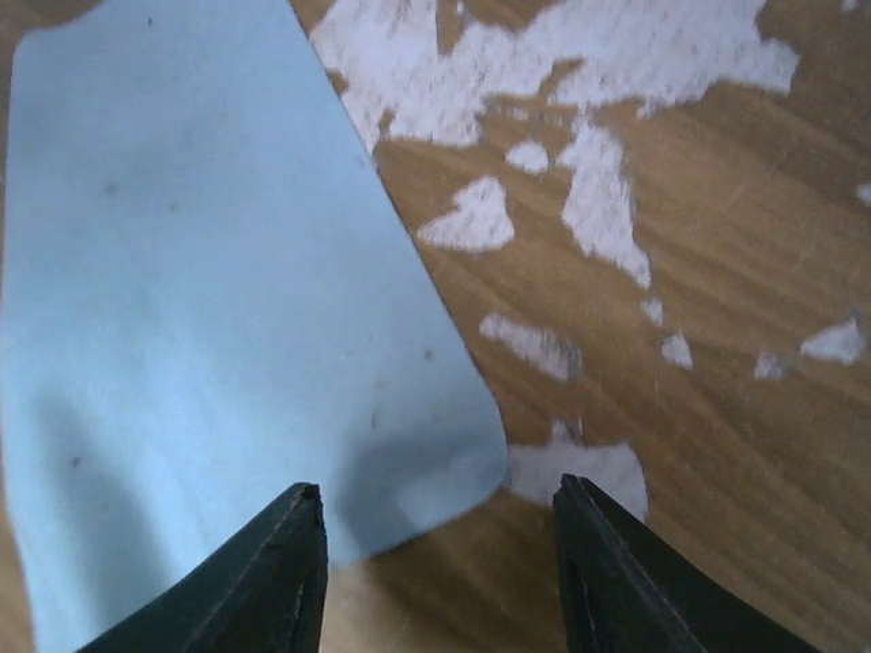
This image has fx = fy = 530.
What is the fingertip distance to the light blue cloth near 227,332? 5.7 centimetres
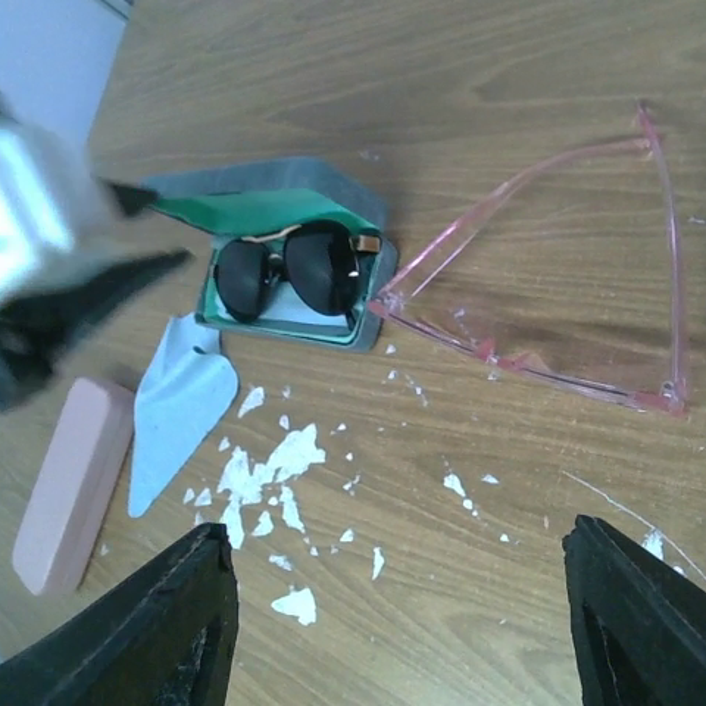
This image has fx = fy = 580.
What is the fingertip distance to the oblong pink case near 66,508? 42.2 centimetres
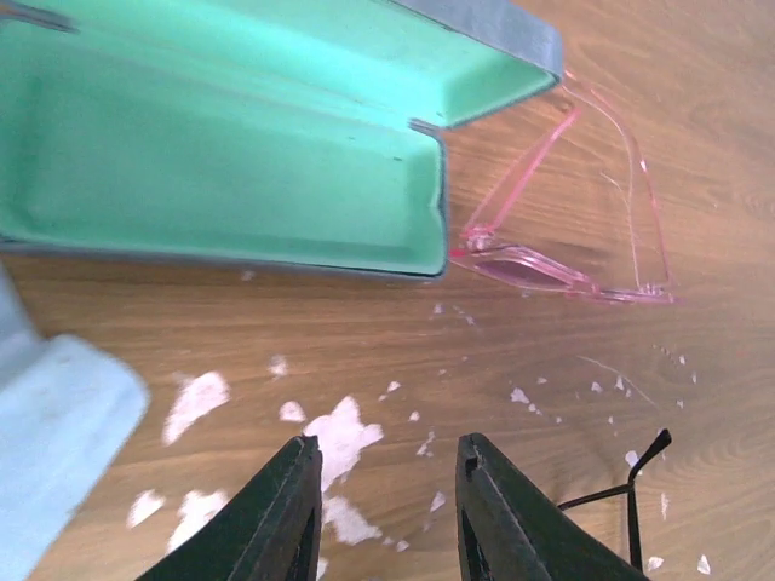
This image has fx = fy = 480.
What is the fingertip distance to the light blue cloth near 74,402? 10.9 centimetres
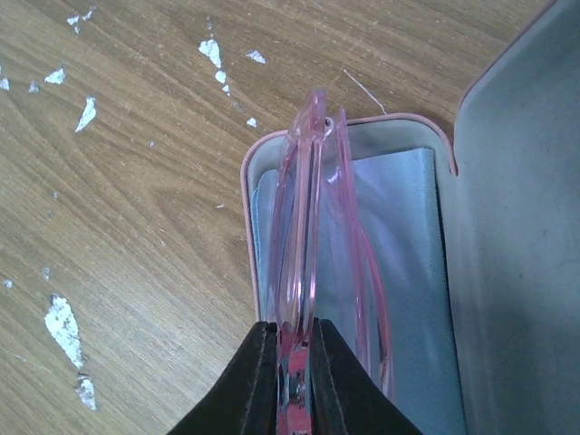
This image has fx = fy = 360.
What is the fingertip distance to the light blue cloth near 395,183? 5.9 centimetres
